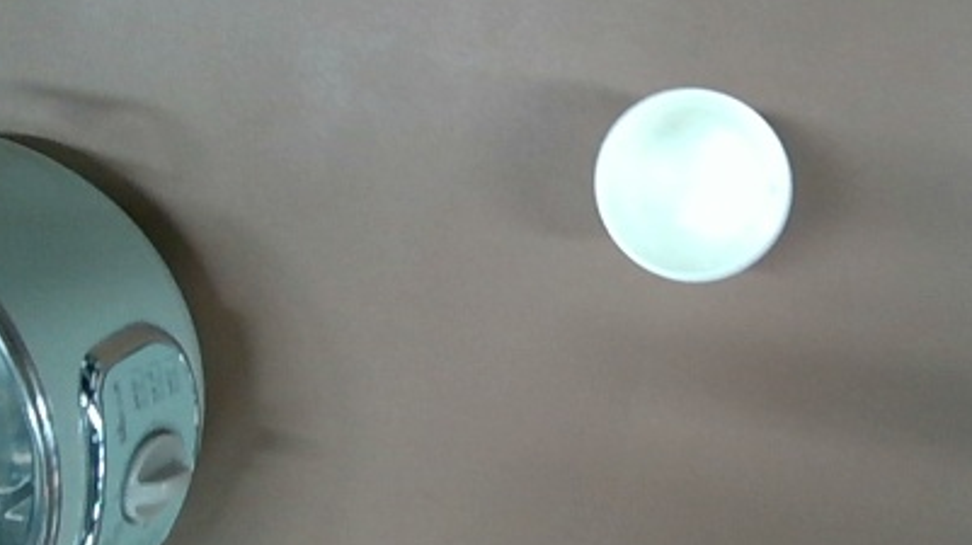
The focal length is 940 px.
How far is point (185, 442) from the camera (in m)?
0.429
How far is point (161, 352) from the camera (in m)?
0.418
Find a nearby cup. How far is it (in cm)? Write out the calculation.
Pixel: (694, 185)
Endpoints: (595, 185), (793, 185)
Size in pixels = 793 - 595 = 198 px
Physical size ≈ 7.9 cm
Distance from the camera = focal length * physical size / size in pixels = 940 * 7.9 / 198 = 37.5 cm
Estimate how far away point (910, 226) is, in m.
0.457
